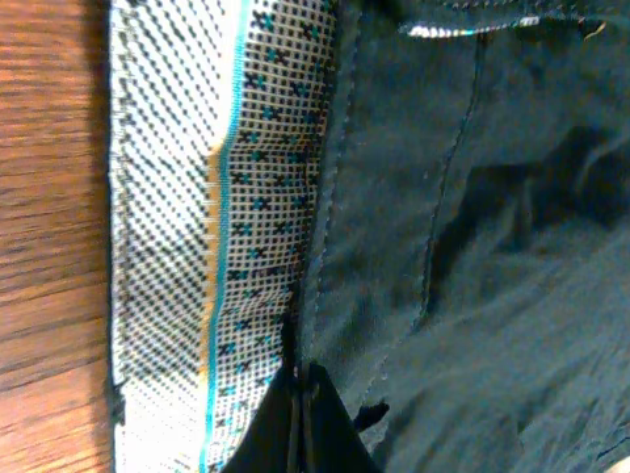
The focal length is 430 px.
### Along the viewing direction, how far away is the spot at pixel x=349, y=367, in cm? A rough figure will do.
12 cm

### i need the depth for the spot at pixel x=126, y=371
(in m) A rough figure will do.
0.08 m

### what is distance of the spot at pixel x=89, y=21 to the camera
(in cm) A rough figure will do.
6 cm

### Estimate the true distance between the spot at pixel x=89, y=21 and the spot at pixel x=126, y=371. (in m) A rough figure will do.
0.06 m

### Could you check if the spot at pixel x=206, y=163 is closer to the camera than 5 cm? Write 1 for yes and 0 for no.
0

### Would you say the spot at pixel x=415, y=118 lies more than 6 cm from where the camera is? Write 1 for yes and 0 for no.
1

